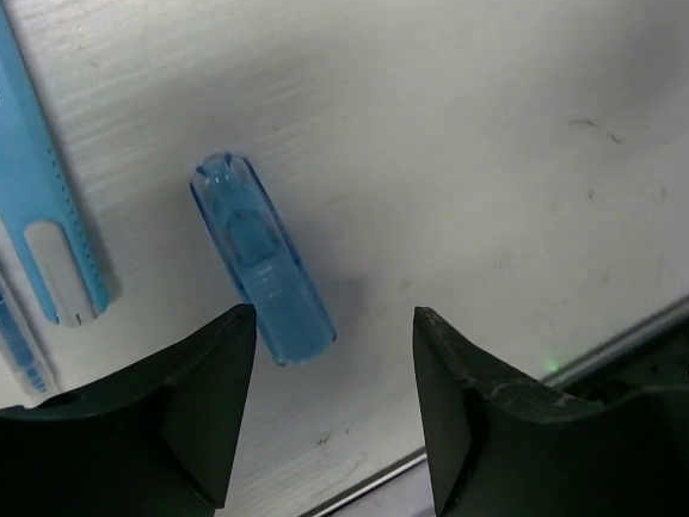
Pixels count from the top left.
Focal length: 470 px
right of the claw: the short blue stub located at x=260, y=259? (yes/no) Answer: no
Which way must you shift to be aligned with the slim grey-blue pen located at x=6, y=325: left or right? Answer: left
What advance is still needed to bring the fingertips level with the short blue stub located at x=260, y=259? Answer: 1.9 centimetres
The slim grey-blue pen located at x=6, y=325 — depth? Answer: 14.6 centimetres
